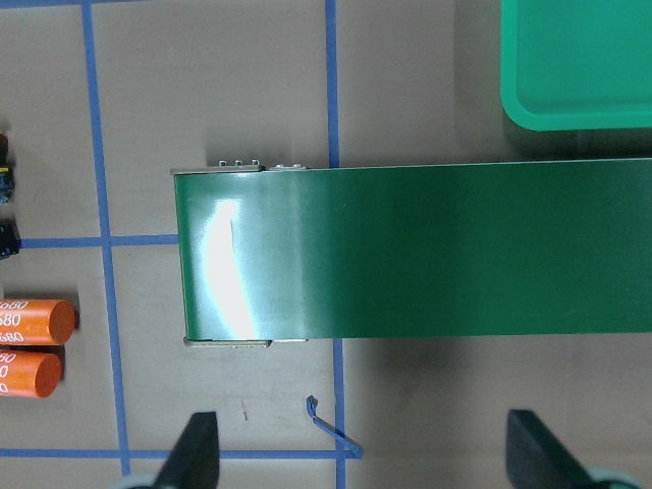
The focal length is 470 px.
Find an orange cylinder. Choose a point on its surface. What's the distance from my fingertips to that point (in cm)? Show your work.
Where the fingertips would meet: pixel (365, 415), depth ≈ 16.0 cm
Orange cylinder: pixel (31, 321), depth ≈ 46.3 cm
Ahead = object depth - fingertip depth = 46.3 - 16.0 = 30.3 cm
Right of the fingertips ≈ -30.7 cm
Down from the fingertips ≈ 1.8 cm
Distance = √(ahead² + right² + down²) = √(30.3² + (-30.7)² + 1.8²) = 43.2 cm
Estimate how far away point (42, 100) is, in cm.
47.8
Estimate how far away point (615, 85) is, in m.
0.450
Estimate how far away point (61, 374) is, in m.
0.518
